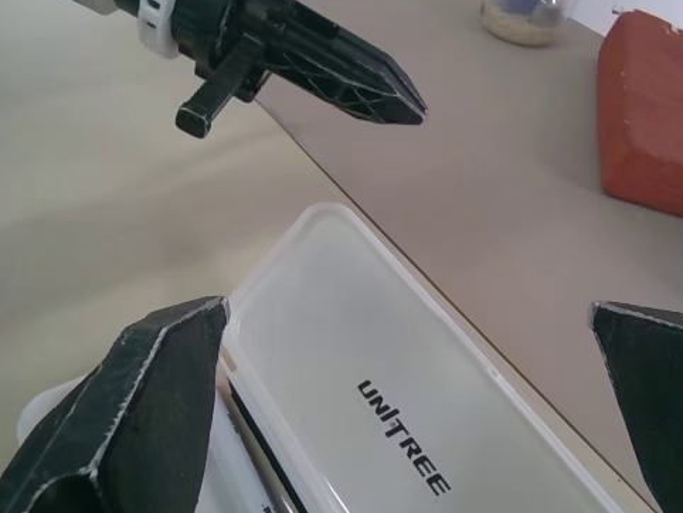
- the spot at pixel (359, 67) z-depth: 9.2 inches
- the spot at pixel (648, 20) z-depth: 19.9 inches
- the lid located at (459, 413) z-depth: 7.9 inches
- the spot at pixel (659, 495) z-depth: 3.1 inches
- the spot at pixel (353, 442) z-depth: 8.8 inches
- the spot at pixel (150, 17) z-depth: 8.7 inches
